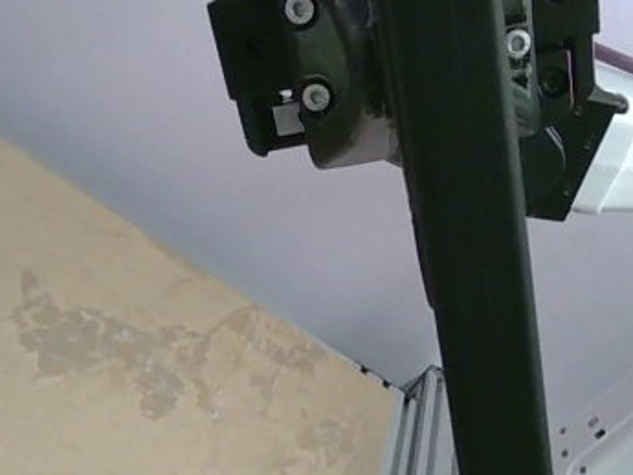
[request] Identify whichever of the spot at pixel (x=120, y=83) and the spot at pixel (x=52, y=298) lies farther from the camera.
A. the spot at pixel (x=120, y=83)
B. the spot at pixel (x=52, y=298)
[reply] A. the spot at pixel (x=120, y=83)
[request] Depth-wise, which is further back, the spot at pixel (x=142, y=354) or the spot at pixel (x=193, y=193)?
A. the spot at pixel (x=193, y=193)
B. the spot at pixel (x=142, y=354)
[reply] A. the spot at pixel (x=193, y=193)
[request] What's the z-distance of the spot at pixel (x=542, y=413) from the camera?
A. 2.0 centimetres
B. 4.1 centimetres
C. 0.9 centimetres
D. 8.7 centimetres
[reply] D. 8.7 centimetres
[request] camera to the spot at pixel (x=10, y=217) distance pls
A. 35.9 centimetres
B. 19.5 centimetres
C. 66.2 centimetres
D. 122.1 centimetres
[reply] C. 66.2 centimetres
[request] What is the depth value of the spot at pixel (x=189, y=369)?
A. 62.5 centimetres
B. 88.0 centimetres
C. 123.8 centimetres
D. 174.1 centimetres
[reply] A. 62.5 centimetres
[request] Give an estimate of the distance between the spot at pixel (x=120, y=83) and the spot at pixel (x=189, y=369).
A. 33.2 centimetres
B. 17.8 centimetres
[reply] A. 33.2 centimetres
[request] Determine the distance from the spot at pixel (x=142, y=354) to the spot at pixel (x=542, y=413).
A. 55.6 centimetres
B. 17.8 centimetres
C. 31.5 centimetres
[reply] A. 55.6 centimetres
